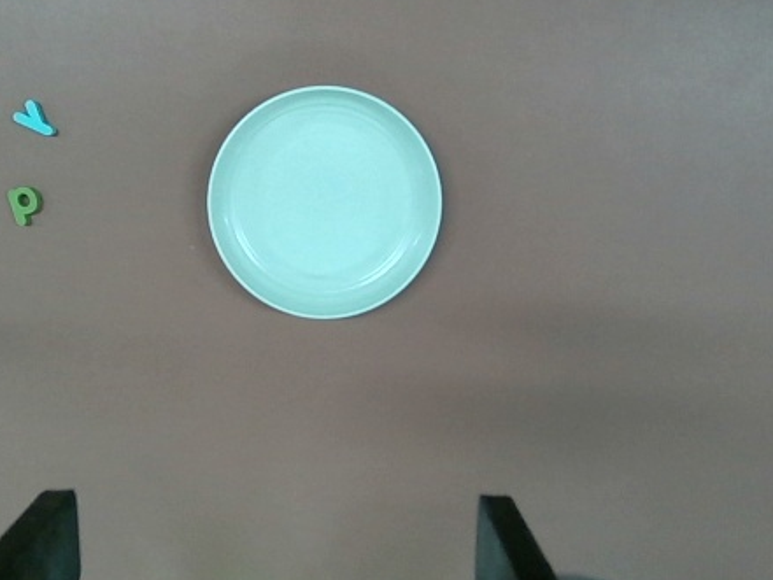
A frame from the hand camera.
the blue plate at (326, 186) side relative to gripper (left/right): Right.
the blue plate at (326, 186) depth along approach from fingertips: 439 mm.
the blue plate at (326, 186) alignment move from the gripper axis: Right 13 mm; up 77 mm.
